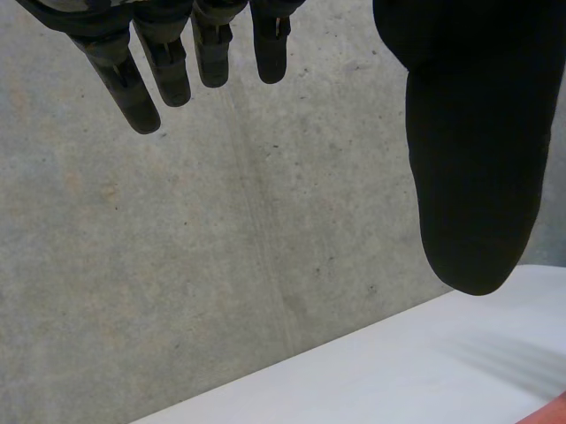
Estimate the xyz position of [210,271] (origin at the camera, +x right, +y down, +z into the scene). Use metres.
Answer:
(-0.141, 0.109, 0.666)

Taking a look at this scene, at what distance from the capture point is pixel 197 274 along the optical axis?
2.160ft

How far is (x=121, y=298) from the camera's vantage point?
2.023 ft

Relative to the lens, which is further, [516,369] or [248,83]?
[248,83]

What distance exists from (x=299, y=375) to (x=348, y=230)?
312mm

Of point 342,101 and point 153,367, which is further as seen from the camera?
point 342,101

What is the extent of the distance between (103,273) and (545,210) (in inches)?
43.18

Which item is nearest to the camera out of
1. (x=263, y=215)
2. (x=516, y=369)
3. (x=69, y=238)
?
(x=516, y=369)

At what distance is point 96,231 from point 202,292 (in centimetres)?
21.8

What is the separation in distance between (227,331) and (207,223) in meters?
0.213

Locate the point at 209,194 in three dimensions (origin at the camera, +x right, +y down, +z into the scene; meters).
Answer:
(-0.144, -0.039, 0.671)

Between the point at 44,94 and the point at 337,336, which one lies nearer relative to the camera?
the point at 44,94

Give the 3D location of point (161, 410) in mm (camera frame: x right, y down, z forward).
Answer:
(-222, 356, 625)

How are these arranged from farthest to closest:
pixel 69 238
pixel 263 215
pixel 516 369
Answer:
pixel 263 215 > pixel 69 238 > pixel 516 369

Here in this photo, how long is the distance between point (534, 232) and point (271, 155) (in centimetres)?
75.5

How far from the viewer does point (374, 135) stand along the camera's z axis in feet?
2.590

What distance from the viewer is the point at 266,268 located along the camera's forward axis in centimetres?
70.0

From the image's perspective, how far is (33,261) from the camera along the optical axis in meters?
0.577

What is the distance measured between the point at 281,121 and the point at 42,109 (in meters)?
0.431

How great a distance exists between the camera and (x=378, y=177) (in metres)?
0.789

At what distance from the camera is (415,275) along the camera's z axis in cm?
80.8

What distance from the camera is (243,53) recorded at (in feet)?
2.306

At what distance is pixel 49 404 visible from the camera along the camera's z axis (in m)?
0.576
